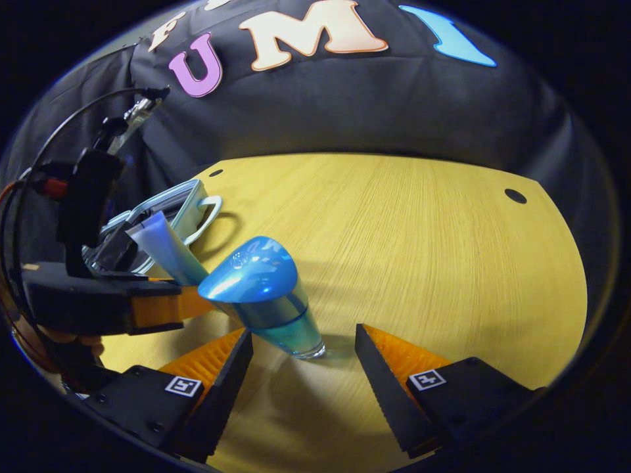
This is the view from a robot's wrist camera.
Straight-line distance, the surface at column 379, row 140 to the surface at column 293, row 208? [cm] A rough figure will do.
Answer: 33 centimetres
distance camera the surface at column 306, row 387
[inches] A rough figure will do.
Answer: 6 inches
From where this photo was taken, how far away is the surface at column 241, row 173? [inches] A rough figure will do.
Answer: 24 inches
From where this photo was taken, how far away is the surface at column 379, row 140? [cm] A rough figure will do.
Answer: 48 centimetres
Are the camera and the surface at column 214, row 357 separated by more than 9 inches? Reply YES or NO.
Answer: NO
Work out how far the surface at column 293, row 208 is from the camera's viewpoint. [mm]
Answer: 379 millimetres
